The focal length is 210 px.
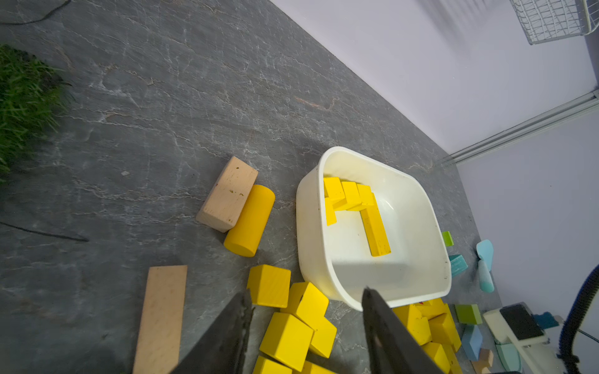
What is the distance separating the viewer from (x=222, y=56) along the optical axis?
10.98 inches

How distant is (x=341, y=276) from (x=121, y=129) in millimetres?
273

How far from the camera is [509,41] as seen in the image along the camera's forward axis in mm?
490

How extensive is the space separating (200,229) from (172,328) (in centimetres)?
7.2

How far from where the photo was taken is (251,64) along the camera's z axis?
306mm

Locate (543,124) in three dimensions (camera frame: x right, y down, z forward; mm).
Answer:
(754, -175, 655)

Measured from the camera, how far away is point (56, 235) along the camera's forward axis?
13.6cm

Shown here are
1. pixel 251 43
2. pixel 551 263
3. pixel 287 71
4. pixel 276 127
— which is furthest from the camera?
pixel 551 263

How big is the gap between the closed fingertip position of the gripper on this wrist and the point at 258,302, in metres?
0.093

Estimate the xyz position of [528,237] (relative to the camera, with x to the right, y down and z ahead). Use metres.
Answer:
(0.641, 0.141, 0.593)

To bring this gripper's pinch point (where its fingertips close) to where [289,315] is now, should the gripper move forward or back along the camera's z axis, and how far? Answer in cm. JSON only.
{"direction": "forward", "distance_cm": 8.7}

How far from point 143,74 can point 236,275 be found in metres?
0.206

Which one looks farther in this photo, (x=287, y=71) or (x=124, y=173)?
(x=287, y=71)

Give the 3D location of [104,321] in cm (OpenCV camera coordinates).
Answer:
(-13.0, 8.5, 13.8)

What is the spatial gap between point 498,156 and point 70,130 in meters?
1.017

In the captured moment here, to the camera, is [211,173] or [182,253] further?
[211,173]

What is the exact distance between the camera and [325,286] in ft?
0.640

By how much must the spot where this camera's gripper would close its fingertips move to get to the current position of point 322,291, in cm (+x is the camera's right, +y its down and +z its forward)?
(2.0, 4.9, 11.2)

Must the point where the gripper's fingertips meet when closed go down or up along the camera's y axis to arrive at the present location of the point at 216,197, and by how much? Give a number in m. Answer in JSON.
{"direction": "up", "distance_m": 0.040}

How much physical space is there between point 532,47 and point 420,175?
379 mm

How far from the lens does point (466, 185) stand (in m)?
0.750

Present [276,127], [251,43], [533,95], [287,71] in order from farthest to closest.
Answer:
[533,95], [287,71], [251,43], [276,127]

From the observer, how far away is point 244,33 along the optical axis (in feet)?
1.051

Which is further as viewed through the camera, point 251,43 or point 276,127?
point 251,43

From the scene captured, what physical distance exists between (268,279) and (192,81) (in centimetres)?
21.7

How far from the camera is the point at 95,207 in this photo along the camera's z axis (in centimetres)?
15.5

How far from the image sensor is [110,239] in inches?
6.06
